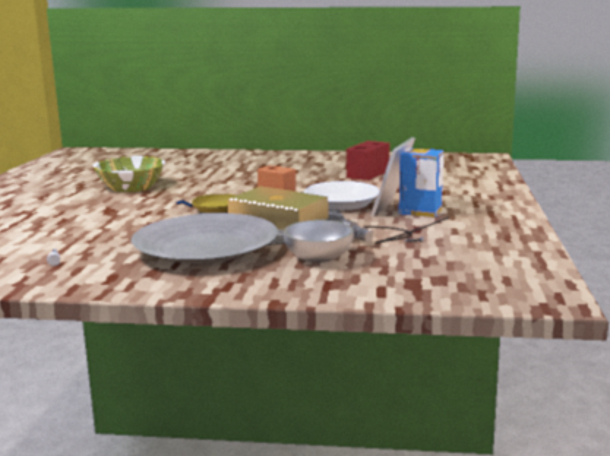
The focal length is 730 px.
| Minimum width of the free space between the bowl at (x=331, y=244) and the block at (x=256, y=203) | 2.6 inches |
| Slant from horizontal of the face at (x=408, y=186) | 90 deg |
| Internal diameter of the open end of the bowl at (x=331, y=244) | 3.8 inches |
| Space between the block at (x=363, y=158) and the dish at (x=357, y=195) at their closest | 4.5 inches |
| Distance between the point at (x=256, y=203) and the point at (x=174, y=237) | 6.0 inches |
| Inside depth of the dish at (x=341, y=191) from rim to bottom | 0.7 inches |
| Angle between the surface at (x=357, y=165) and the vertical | 0 deg |
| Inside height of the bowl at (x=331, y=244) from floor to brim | 1.4 inches |
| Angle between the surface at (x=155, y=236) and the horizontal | 25 deg |
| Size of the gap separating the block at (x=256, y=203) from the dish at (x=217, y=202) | 0.7 inches |
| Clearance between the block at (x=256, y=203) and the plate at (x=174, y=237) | 0.9 inches |
